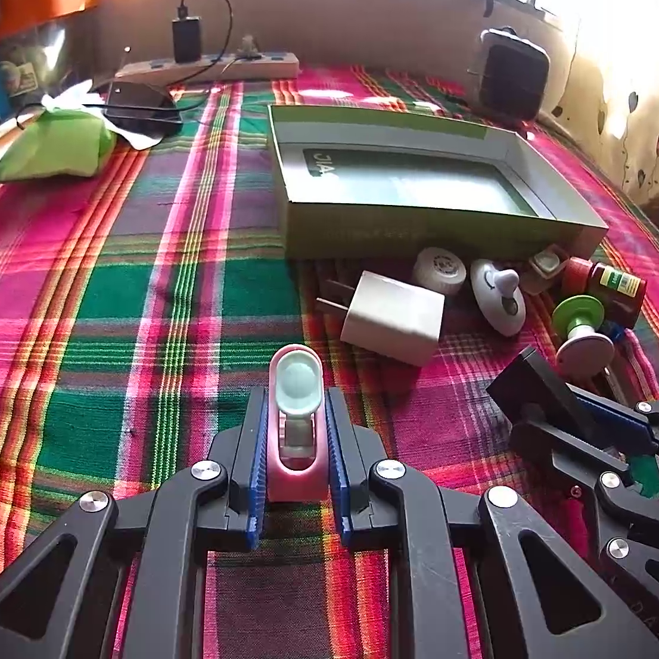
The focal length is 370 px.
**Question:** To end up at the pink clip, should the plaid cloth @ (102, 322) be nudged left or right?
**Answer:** right

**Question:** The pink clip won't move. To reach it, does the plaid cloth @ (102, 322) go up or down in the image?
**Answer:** down

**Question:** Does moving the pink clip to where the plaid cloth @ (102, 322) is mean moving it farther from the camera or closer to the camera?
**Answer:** farther

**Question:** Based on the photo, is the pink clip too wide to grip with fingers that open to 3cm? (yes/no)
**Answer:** no

